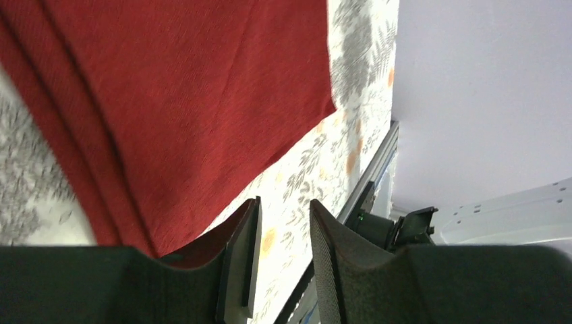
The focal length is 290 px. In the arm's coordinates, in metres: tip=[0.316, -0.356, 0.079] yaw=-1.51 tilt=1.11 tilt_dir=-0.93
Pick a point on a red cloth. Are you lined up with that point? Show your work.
Red cloth: pixel (173, 88)
Where the gripper would land if it went straight down: (196, 176)
Offset right in the picture ≈ -0.012 m
Offset up in the picture ≈ 0.054 m
Picture right, in the arm's axes = (cos(yaw), sin(yaw)) = (cos(-1.51), sin(-1.51)) = (0.061, -0.998)
Picture up, in the arm's axes = (-sin(yaw), cos(yaw)) = (0.998, 0.061)
Move = offset right × picture right + offset up × picture up = -0.012 × (0.061, -0.998) + 0.054 × (0.998, 0.061) = (0.053, 0.015) m
Target = tip + move = (0.316, -0.356) + (0.053, 0.015) = (0.369, -0.341) m
Distance to move = √(0.053² + 0.015²) = 0.055 m
Lined up (within 0.02 m)? 0.055 ≥ 0.02, so no
